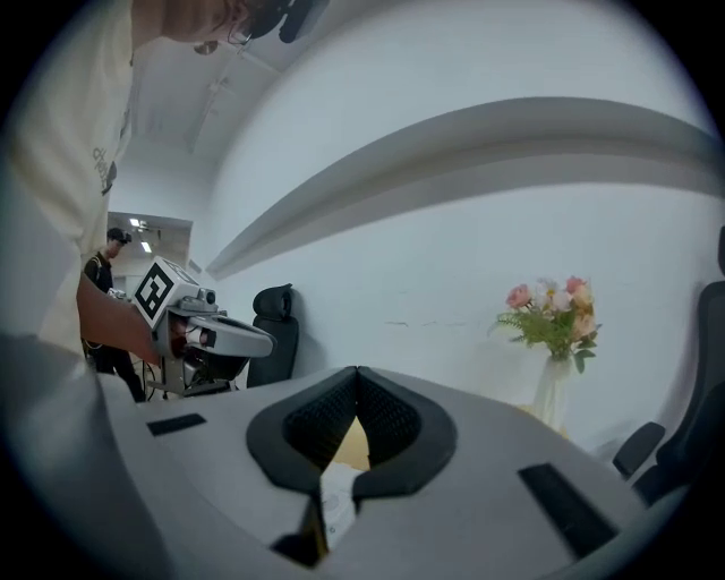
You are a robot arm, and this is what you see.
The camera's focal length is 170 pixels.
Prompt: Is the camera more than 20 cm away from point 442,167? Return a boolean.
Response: True

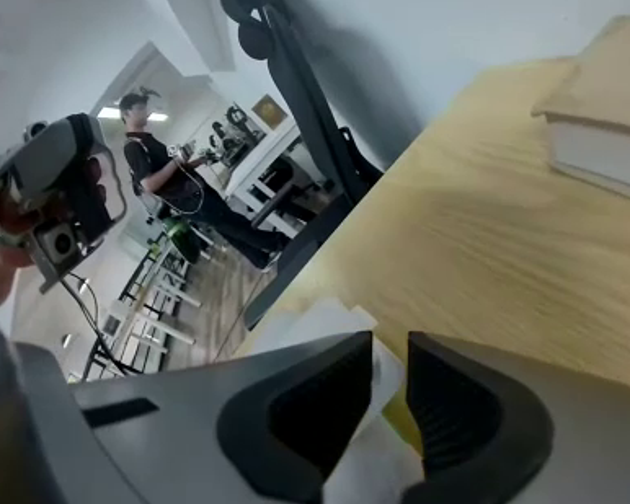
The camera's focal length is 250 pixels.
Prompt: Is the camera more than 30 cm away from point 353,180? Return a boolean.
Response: True

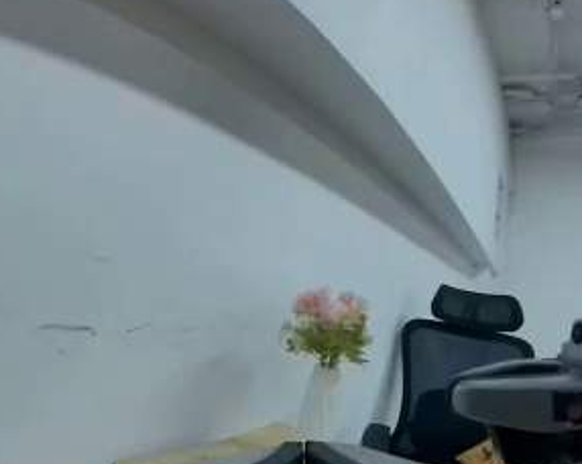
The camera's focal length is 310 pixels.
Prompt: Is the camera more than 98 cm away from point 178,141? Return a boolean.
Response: False

